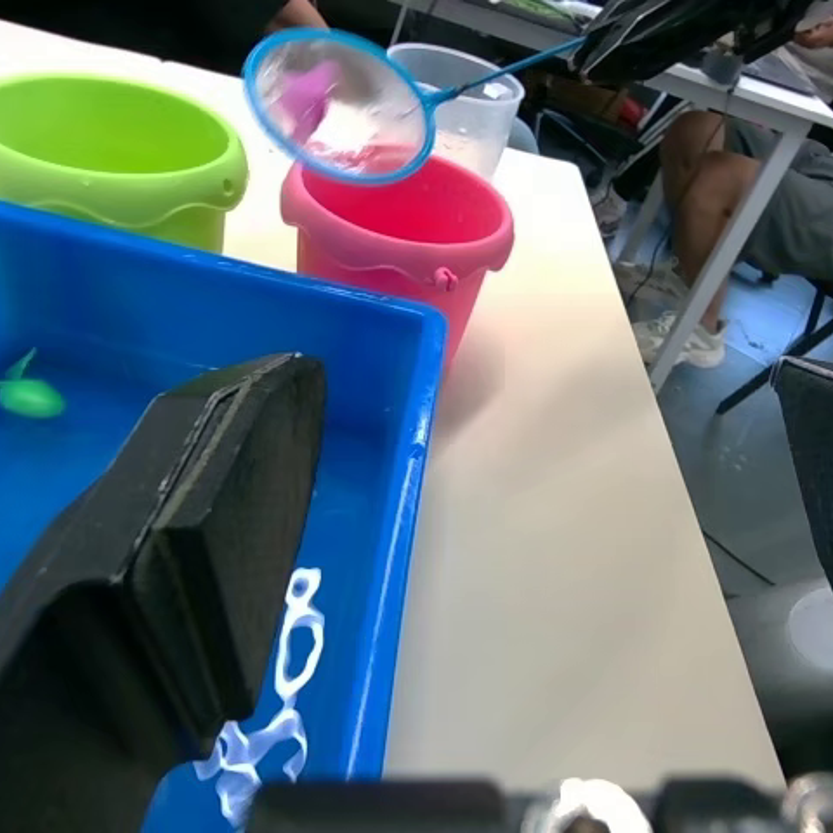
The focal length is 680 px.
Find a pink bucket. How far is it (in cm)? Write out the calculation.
Location: (441, 252)
Edges: (293, 165), (481, 281)
Apparent size = √((481 - 293)² + (281 - 165)²) = 221 px
Real size ≈ 9.5 cm
Depth = focal length · real size / apparent size = 680 · 9.5 / 221 = 29.2 cm
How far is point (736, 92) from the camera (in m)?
1.02
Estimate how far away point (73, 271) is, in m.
0.26
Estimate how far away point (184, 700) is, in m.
0.06
